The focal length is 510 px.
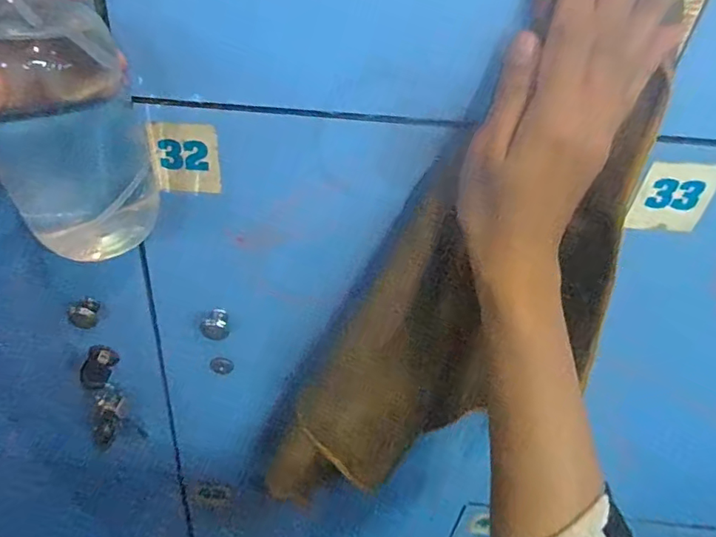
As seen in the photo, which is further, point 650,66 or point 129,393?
point 129,393

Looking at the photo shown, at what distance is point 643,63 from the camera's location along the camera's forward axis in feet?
0.862

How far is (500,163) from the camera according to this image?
25.7cm

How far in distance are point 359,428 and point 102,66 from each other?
300 millimetres

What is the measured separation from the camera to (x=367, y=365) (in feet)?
1.182

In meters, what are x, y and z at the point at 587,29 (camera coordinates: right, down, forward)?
(0.105, -0.110, 0.244)

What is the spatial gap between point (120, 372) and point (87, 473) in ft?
0.271

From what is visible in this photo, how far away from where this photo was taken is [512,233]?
0.882ft

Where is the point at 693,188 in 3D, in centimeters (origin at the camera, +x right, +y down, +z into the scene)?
(19.7, -4.8, 32.3)

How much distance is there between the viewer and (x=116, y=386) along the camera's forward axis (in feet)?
1.347

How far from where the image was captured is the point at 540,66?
25.1cm

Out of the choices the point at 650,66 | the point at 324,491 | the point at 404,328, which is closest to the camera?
the point at 650,66

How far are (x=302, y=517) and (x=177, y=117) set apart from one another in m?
0.390

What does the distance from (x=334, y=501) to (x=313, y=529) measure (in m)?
0.031

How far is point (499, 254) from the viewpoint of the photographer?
0.907ft

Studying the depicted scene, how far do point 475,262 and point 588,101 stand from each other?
0.312 feet

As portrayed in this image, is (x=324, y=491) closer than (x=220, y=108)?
No

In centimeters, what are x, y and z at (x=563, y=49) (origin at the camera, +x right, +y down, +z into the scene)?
(9.5, -10.2, 24.5)

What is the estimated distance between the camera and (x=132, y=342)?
0.413 m

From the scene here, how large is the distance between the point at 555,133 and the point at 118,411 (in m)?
0.381

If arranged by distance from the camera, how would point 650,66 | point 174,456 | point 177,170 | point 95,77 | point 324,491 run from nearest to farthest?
1. point 95,77
2. point 650,66
3. point 177,170
4. point 174,456
5. point 324,491

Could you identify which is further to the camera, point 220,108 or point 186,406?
point 186,406

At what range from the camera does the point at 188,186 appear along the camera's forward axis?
317 mm
